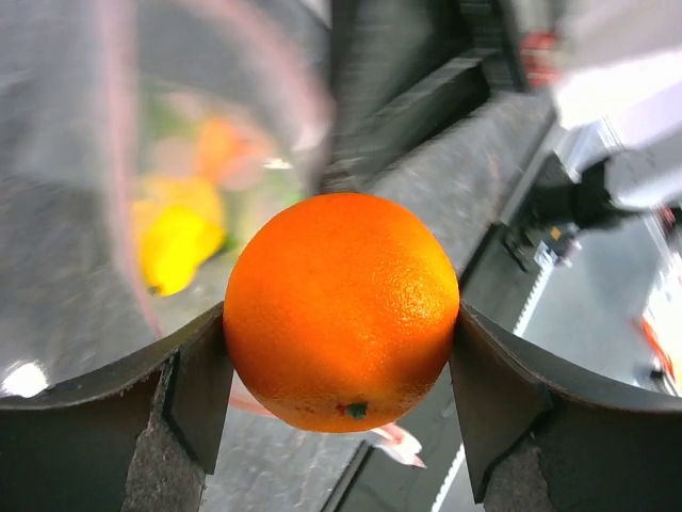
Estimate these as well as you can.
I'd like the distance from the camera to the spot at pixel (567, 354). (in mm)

about 654 mm

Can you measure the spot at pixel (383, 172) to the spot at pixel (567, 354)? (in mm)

about 625 mm

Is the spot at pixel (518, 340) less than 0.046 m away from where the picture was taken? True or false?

false

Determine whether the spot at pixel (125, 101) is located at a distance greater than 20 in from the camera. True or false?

false

